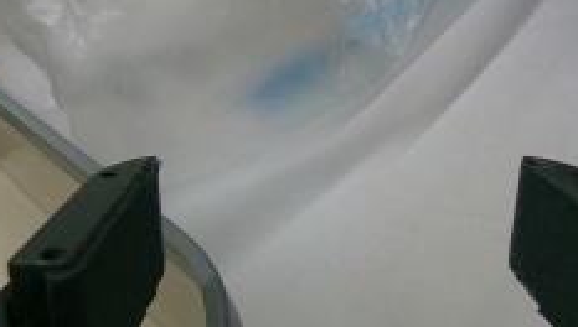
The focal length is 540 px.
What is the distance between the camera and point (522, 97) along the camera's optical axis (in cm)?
26.2

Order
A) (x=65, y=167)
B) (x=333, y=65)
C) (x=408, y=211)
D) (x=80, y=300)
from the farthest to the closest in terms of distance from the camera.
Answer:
(x=333, y=65), (x=408, y=211), (x=65, y=167), (x=80, y=300)

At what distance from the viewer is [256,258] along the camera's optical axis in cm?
22.6

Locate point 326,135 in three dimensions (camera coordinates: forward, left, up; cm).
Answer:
(26.9, -1.9, 1.4)

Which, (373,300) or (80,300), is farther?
(373,300)

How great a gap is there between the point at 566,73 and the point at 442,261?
0.13 m

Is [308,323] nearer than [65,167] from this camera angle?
No

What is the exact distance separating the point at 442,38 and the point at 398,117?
0.230 feet

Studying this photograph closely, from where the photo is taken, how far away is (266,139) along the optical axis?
27.3 centimetres

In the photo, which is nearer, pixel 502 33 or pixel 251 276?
pixel 251 276

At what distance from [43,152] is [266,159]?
0.386 ft

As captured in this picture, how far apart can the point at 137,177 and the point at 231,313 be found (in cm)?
3.8

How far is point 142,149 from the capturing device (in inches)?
10.49

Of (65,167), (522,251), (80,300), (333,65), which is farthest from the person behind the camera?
(333,65)

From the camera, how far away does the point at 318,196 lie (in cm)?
24.2

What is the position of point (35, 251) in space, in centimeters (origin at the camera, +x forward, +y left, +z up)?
(7.0, 3.3, -1.1)

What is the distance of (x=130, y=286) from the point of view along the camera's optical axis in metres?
0.08

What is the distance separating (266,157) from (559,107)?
0.464 feet

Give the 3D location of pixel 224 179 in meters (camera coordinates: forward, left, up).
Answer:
(0.260, 0.031, -0.008)

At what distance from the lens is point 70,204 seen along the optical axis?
83 millimetres

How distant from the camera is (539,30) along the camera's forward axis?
294 millimetres

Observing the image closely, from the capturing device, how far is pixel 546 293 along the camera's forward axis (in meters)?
0.09

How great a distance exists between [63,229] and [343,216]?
167 mm
